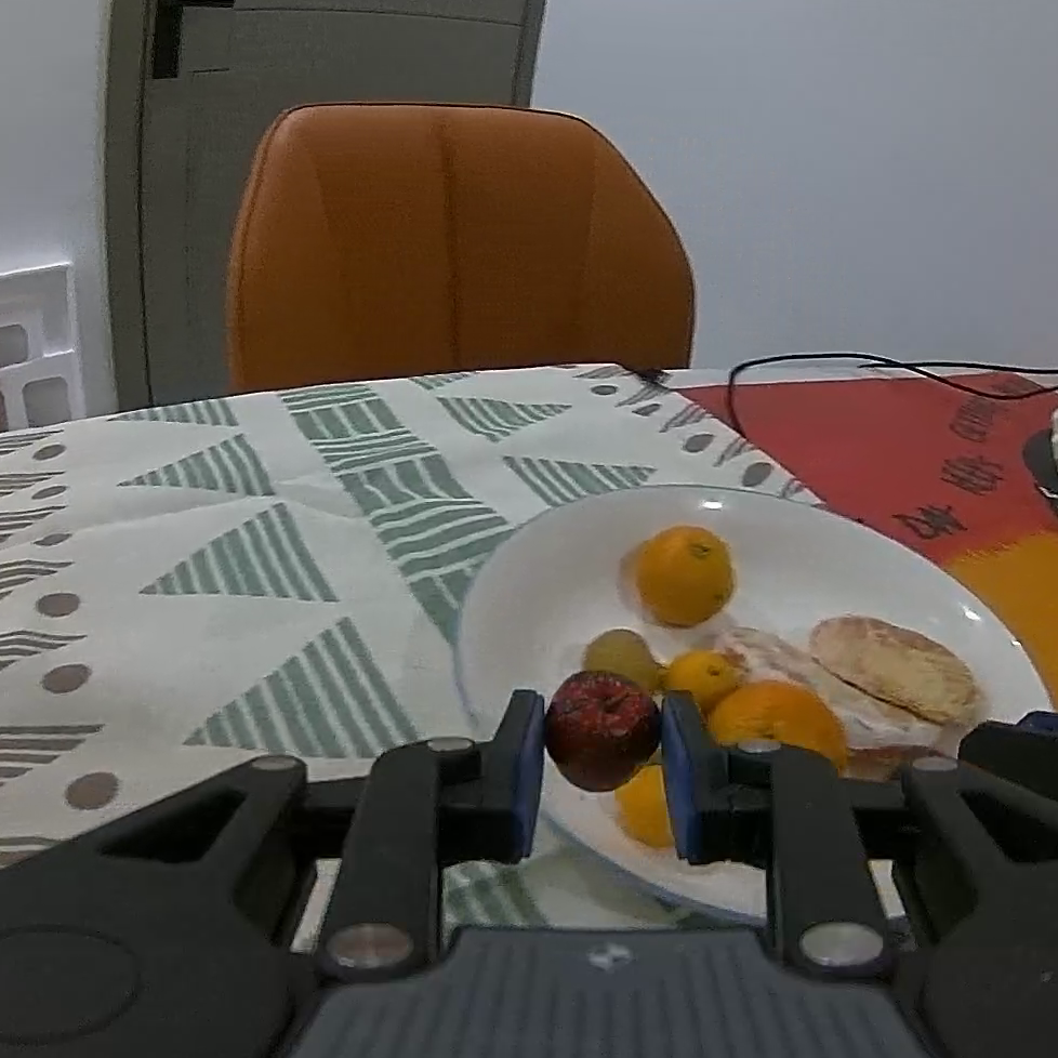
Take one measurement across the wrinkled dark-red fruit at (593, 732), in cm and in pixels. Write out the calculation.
Real span: about 2.1 cm
Edges: (560, 768), (638, 686)
Span in pixels = sqrt((638 - 560)^2 + (768 - 686)^2) = 113 px
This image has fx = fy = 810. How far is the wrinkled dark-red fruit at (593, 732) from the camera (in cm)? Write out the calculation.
Distance = focal length * real span / span in pixels = 810 * 2.1 / 113 = 15.1 cm
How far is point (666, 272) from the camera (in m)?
0.799
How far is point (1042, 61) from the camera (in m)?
0.679
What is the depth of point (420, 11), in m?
1.371
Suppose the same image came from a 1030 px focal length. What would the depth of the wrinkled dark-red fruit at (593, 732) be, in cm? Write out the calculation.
Distance = focal length * real span / span in pixels = 1030 * 2.1 / 113 = 19.1 cm
